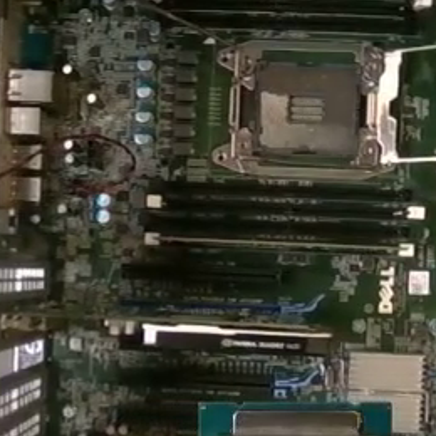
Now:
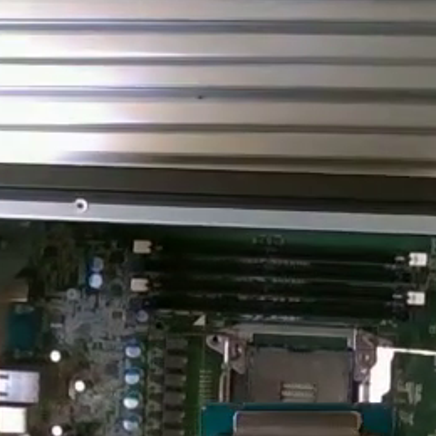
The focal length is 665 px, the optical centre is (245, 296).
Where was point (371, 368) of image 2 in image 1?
[379, 78]
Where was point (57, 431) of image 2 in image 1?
[69, 145]
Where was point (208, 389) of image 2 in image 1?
[219, 107]
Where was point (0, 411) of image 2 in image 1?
[13, 113]
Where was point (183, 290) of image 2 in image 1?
[195, 7]
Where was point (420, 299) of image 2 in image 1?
[426, 0]
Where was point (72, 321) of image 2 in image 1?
[85, 43]
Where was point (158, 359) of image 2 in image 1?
[169, 78]
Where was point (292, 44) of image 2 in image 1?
out of view
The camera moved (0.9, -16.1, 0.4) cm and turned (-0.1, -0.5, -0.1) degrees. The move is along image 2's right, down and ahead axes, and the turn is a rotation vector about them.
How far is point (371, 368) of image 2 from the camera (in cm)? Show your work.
Match in image 1: (379, 78)
Lens distortion: small
Without the rotation = (379, 78) rotated by (0.1, 0.5, 0.1) degrees = (386, 77)
Disparity in y = 77 - 368 = -291 px
Pixels from centre = 77 - 296 = -219 px
Depth = (focal length * move down - pixels from centre * move ahead) / disparity = (665 * (-16.1) - (-219) * 0.4) / (-291) = (-10706.5 - (-87.6)) / (-291) = -10618.9 / (-291) = 36.5 cm
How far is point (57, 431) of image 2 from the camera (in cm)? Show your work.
Match in image 1: (69, 145)
Lens distortion: small
Without the rotation = (69, 145) rotated by (0.1, 0.5, 0.1) degrees = (75, 144)
Disparity in y = 144 - 431 = -287 px
Pixels from centre = 144 - 296 = -152 px
Depth = (focal length * move down - pixels from centre * move ahead) / disparity = (665 * (-16.1) - (-152) * 0.4) / (-287) = (-10706.5 - (-60.8)) / (-287) = -10645.7 / (-287) = 37.1 cm
